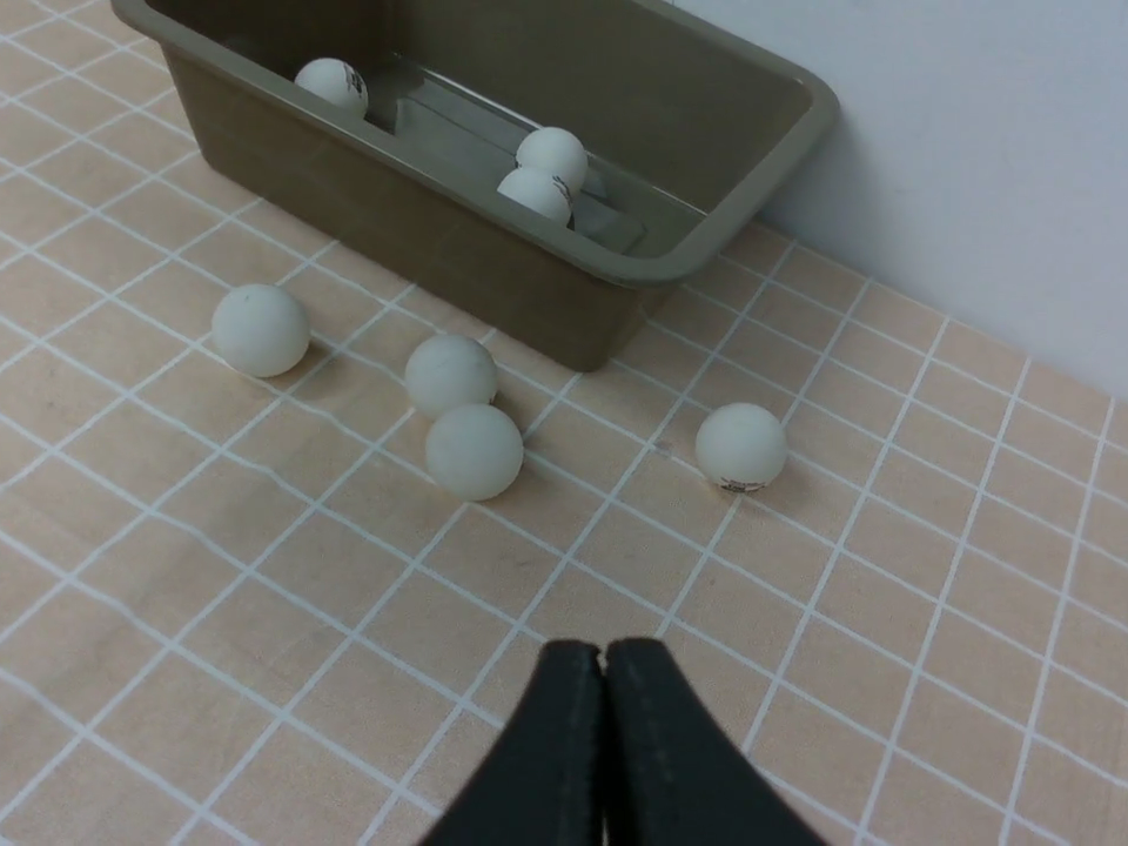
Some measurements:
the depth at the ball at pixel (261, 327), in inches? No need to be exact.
17 in
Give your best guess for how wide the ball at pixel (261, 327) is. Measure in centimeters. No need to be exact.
4 cm
